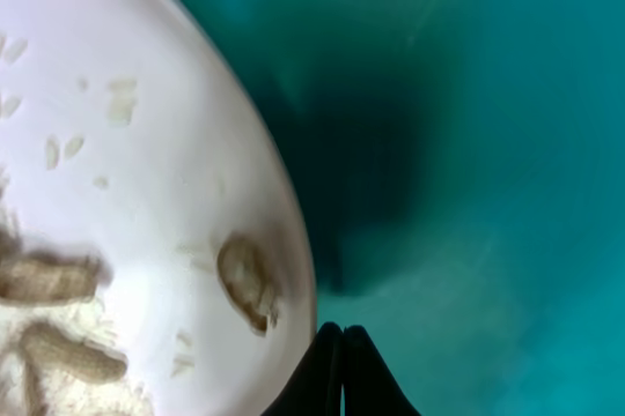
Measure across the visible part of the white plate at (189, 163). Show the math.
Real size: about 6.1 cm
Opposite edges: (53, 244), (258, 120)
Size in the image = sqrt((258 - 53)^2 + (244 - 120)^2) = 240 px
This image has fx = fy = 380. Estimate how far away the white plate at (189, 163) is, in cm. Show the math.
Distance = focal length * real size / size in the image = 380 * 6.1 / 240 = 9.7 cm
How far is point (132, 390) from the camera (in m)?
0.104
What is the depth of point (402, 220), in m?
0.099
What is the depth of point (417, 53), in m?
0.085
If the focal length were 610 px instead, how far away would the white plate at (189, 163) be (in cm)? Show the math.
Distance = focal length * real size / size in the image = 610 * 6.1 / 240 = 15.5 cm
